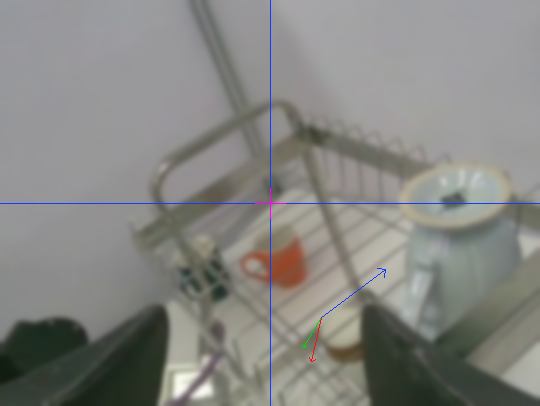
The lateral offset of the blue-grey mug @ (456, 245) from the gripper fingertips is 11.1 cm to the right.
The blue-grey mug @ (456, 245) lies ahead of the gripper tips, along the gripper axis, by 10.9 cm.
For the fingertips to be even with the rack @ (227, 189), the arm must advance 33.7 cm.
